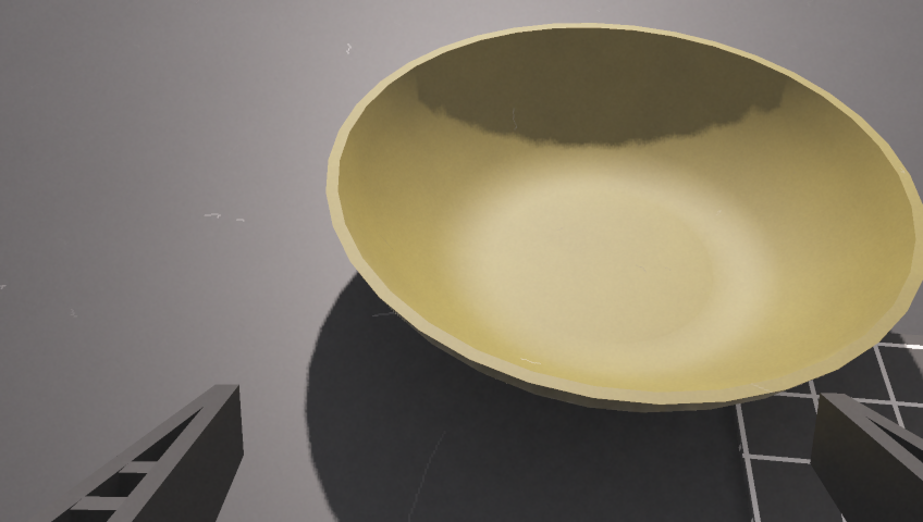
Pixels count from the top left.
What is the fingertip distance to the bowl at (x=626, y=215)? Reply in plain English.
It's 5.6 inches.
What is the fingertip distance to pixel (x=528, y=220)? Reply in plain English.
It's 5.2 inches.
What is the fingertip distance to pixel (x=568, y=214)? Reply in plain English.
It's 5.4 inches.
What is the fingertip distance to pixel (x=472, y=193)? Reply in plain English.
It's 5.5 inches.
